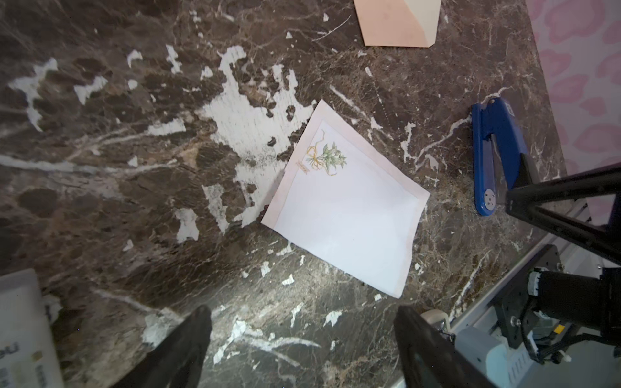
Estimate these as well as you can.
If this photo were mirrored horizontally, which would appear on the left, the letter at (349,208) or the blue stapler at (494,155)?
The blue stapler

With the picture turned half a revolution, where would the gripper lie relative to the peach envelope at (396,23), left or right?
Right

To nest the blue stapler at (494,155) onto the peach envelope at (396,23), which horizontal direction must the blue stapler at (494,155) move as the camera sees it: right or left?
Left

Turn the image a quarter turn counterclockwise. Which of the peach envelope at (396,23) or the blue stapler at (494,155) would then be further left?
The peach envelope

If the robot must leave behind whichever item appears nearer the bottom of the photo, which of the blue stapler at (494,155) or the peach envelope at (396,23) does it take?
The peach envelope

